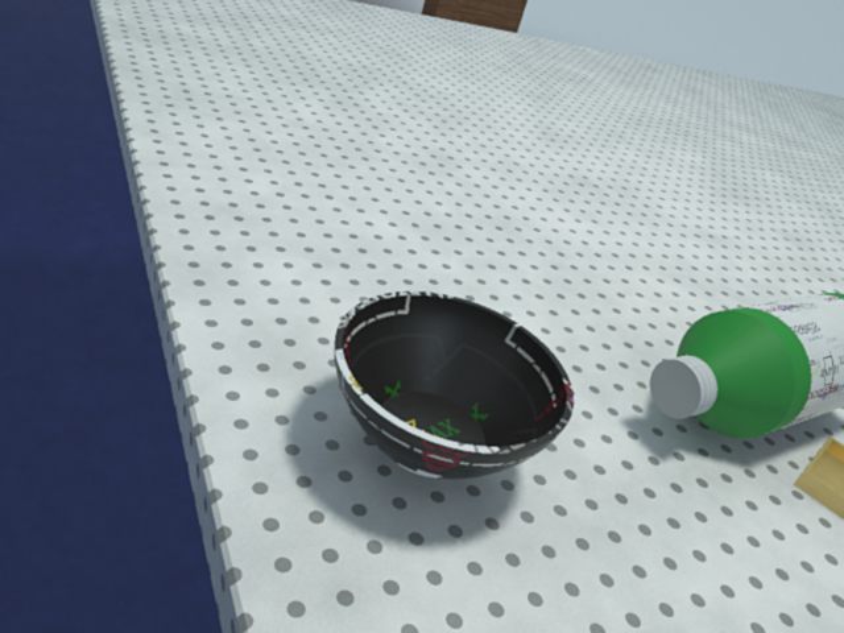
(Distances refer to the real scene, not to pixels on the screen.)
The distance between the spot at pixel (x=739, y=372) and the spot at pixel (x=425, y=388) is 156 mm.
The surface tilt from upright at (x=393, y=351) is 35°.
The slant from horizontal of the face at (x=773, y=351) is 42°.
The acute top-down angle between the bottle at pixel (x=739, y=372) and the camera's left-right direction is 31°.
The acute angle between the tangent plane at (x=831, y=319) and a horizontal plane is 10°.
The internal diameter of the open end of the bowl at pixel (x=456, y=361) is 98 mm.
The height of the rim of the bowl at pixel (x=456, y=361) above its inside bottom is 40 mm.
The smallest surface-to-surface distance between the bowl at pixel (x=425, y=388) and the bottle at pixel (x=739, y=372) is 70 mm.
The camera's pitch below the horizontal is 33°.
